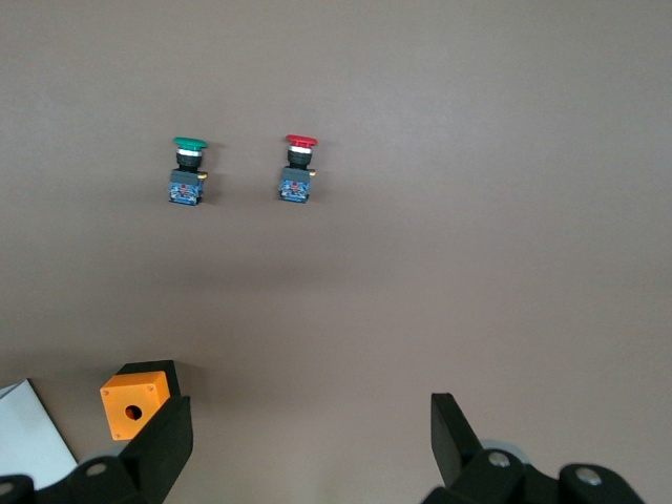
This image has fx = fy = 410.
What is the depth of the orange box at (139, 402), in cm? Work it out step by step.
Actual size ≈ 8.2 cm
Opposite edges: (105, 411), (169, 395)
Size in pixels = sqrt((169 - 105)^2 + (411 - 395)^2) = 66 px
Distance from the camera = focal length * actual size / size in pixels = 410 * 8.2 / 66 = 50.9 cm
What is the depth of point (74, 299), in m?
0.555
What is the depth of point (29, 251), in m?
0.537
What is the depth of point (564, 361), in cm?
58.6
